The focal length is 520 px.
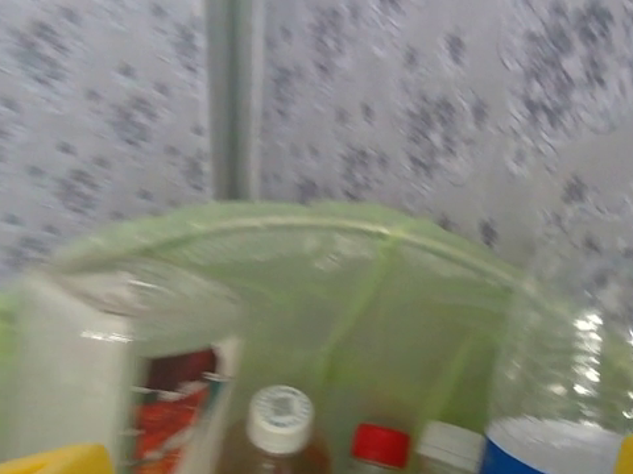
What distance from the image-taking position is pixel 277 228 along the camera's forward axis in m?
0.207

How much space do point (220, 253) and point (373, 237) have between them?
62 millimetres

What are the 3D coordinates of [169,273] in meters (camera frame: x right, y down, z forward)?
(-0.054, 0.014, 0.194)

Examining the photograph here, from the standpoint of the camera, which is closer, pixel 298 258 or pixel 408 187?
pixel 298 258

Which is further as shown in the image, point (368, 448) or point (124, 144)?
point (124, 144)

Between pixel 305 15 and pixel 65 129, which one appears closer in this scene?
pixel 305 15

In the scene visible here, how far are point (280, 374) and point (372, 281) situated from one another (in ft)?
0.254

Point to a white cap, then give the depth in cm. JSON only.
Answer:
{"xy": [281, 418], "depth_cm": 25.1}

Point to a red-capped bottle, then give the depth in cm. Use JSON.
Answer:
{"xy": [380, 450], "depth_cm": 26.2}

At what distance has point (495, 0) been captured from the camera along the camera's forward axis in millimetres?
208

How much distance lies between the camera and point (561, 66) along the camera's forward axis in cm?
18.6

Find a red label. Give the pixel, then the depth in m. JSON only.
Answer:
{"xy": [161, 402], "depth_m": 0.151}

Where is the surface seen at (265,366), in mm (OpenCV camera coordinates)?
(-25, 64, 253)

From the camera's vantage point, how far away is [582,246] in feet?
0.634

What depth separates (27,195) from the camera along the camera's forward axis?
47.7 cm

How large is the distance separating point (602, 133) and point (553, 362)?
0.090 meters

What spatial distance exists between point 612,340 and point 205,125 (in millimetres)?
416

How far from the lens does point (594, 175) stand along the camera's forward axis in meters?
0.182

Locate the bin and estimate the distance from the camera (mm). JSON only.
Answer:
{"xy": [319, 223], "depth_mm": 214}

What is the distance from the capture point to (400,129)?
0.945 feet

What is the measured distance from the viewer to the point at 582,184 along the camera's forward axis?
0.616ft
